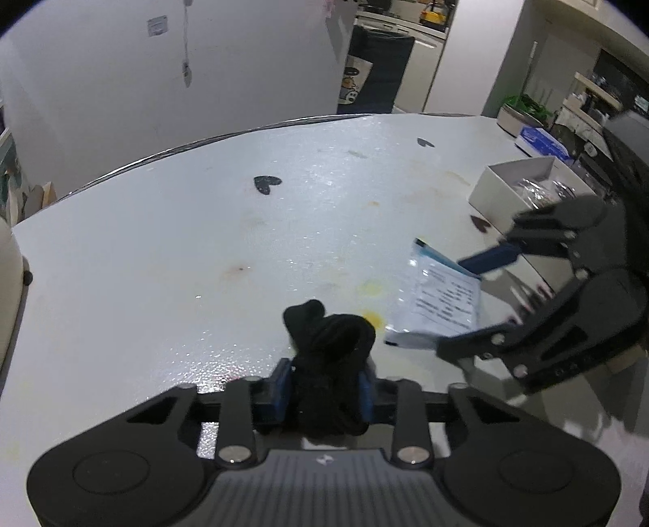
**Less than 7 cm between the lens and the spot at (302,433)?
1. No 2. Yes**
1

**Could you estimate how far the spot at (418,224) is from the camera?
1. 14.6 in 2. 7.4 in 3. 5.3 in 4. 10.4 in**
4

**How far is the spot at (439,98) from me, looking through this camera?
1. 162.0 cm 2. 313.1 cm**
1

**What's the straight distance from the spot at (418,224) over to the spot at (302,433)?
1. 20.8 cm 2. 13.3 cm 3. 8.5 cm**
1

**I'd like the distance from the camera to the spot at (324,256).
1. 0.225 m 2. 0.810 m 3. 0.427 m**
1

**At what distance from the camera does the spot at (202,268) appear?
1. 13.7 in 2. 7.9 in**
2

